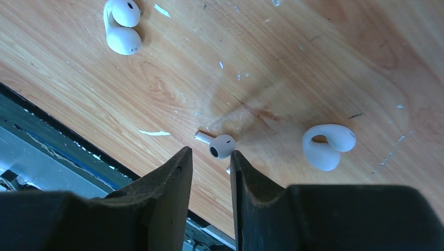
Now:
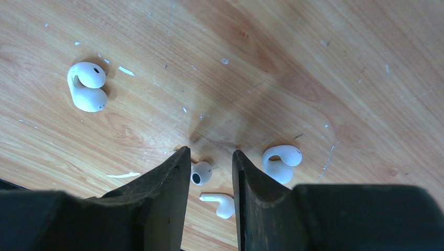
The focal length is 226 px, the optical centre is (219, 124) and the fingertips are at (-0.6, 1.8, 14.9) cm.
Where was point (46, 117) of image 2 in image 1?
[88, 60]
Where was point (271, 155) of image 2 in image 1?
[316, 134]
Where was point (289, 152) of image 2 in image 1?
[340, 134]
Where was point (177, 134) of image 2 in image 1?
[210, 93]
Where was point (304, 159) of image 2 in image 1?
[358, 146]
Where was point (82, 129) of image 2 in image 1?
[118, 77]
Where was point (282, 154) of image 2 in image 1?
[330, 135]
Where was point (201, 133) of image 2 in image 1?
[236, 96]
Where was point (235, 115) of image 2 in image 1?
[279, 78]
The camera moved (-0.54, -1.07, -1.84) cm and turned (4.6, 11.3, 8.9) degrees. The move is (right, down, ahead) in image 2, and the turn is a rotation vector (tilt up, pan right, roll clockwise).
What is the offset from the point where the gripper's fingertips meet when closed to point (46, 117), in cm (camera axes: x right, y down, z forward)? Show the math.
Match in image 1: (88, 60)
Lens distortion: small
With the camera's turn undone = (88, 60) rotated by (-4.6, -11.3, -8.9) degrees = (14, 98)
Shift in x = 14 − 46 = -32 px
Pixels from centre = 14 − 219 = -205 px
Depth = (focal length × move right − pixels from centre × move ahead) ÷ shift = (226 × (-0.54) − (-205) × (-1.84)) ÷ (-32) = (-122.04 − 377.2) ÷ (-32) = -499.24 ÷ (-32) = 15.6 cm
Right of the camera ≈ -12.1 cm
Down from the camera ≈ -0.5 cm
From the fingertips = (right, down, depth) − fingertips = (-12.1, -0.5, 15.6) − (-0.6, 1.8, 14.9) = (-11.5, -2.3, 0.7) cm
If I closed now, would that point be between the fingertips? no
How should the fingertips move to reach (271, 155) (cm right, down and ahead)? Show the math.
Match in image 1: (316, 134)
Lens distortion: small
With the camera's turn undone = (316, 134) rotated by (-4.6, -11.3, -8.9) degrees = (269, 140)
Shift in y = 140 − 155 = -15 px
Pixels from centre = 140 − 124 = 16 px
Depth = (focal length × move down − pixels from centre × move ahead) ÷ shift = (226 × (-1.07) − 16 × (-1.84)) ÷ (-15) = (-241.82 − (-29.44)) ÷ (-15) = -212.38 ÷ (-15) = 14.2 cm
Right of the camera = (x − centre x) × depth ÷ focal length = (271 − 219) × 14.2 ÷ 226 = 3.3 cm
Down from the camera = (y − centre y) × depth ÷ focal length = (155 − 124) × 14.2 ÷ 226 = 1.9 cm
From the fingertips = (right, down, depth) − fingertips = (3.3, 1.9, 14.2) − (-0.6, 1.8, 14.9) = (3.9, 0.1, -0.7) cm
If I closed now, would that point be between the fingertips? maybe
